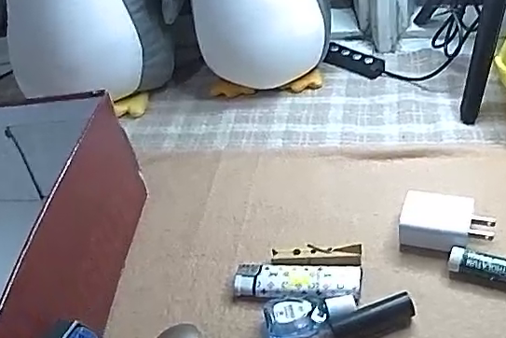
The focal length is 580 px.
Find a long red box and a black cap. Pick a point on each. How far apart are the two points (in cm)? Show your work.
Long red box: pixel (77, 240), depth ≈ 32.3 cm
Black cap: pixel (371, 321), depth ≈ 33.4 cm
Offset in the image plane ≈ 18.5 cm
Depth offset = 33.4 − 32.3 = 1.1 cm
Total distance = √(offset in the image plane² + depth offset²) = √(18.5² + 1.1²) = 18.5 cm
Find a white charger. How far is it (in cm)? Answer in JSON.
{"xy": [436, 223], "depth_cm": 37.5}
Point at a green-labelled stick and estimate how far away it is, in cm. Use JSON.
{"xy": [501, 270], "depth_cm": 35.2}
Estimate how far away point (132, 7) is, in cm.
49.7
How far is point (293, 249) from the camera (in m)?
0.383
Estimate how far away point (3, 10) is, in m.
0.514
